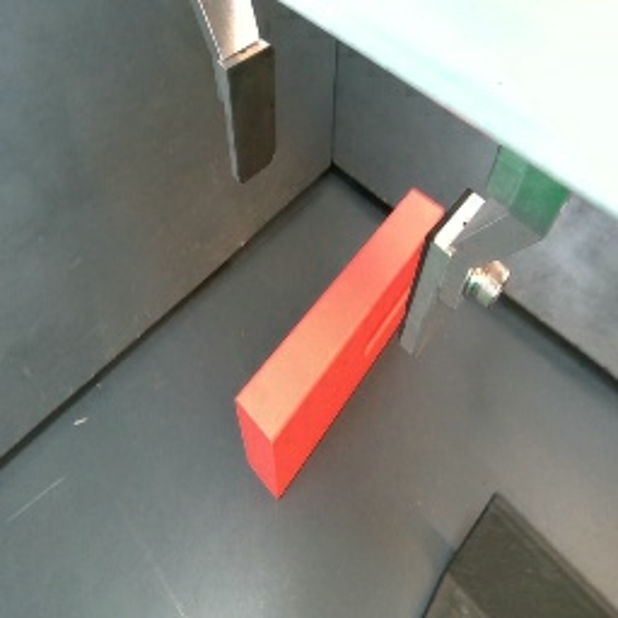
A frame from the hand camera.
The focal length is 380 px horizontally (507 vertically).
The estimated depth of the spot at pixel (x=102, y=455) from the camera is 8.8 inches.
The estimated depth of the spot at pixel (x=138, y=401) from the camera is 9.4 inches.
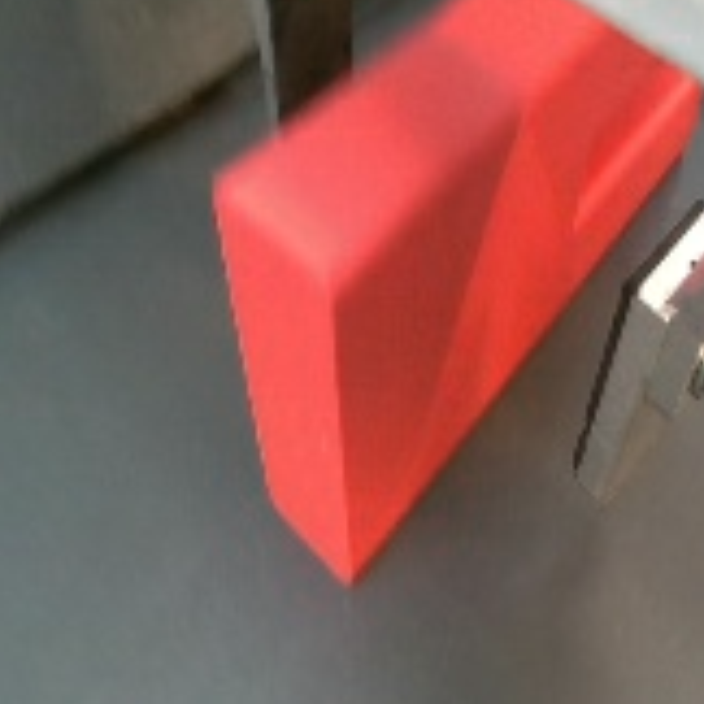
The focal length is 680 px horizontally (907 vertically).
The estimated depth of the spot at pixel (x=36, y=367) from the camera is 6.7 inches.
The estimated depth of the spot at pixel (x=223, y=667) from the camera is 5.1 inches.
